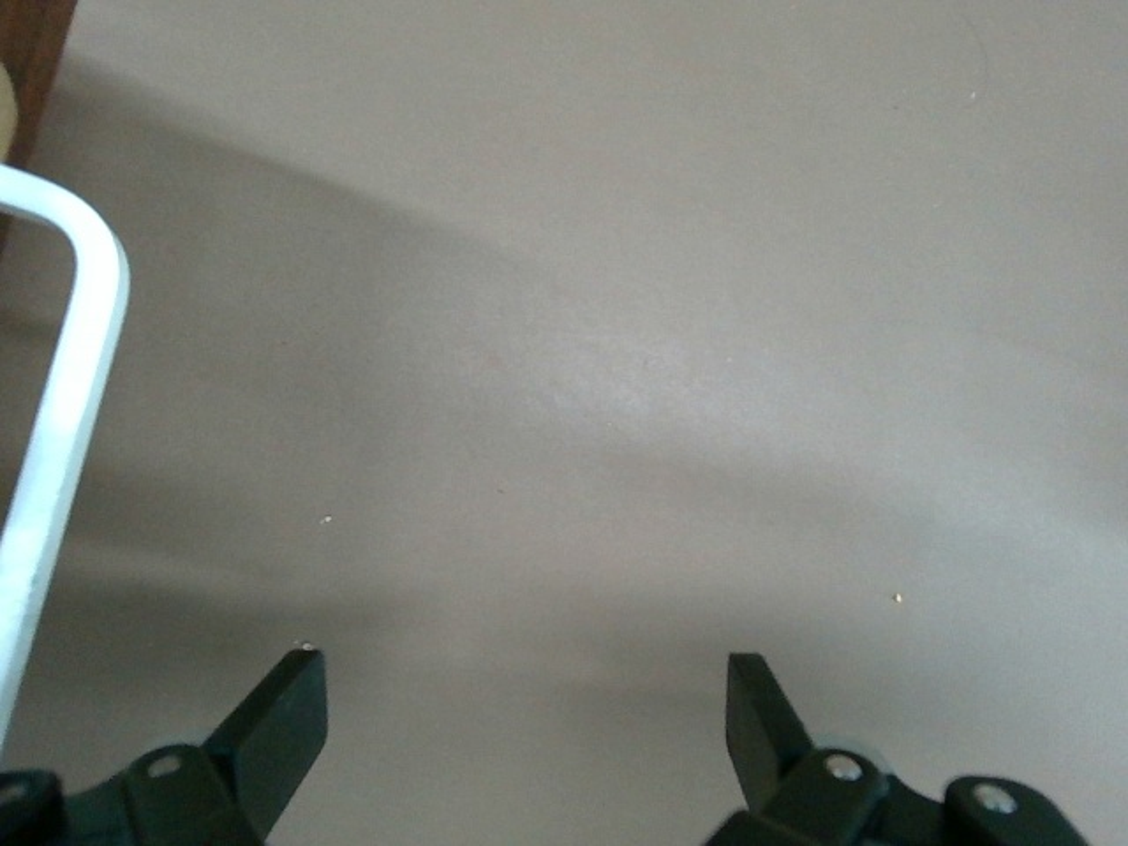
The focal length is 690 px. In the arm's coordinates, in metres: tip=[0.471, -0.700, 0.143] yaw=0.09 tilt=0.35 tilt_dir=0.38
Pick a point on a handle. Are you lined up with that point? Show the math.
Handle: at (71, 423)
Going straight down, the gripper lands at: (437, 574)
Error right in the picture ~ -0.094 m
Error up in the picture ~ 0.065 m
Picture right, in the arm's axes = (cos(yaw), sin(yaw)) = (cos(0.09), sin(0.09)) = (0.996, 0.090)
Picture up, in the arm's axes = (-sin(yaw), cos(yaw)) = (-0.090, 0.996)
Move = error right * picture right + error up * picture up = -0.094 * (0.996, 0.090) + 0.065 * (-0.090, 0.996) = (-0.099, 0.056) m
New position = tip + move = (0.471, -0.700) + (-0.099, 0.056) = (0.372, -0.644) m
Length of the move = sqrt((-0.099)**2 + 0.056**2) = 0.114 m
Lined up (within 0.02 m)? 0.114 >= 0.02, so no
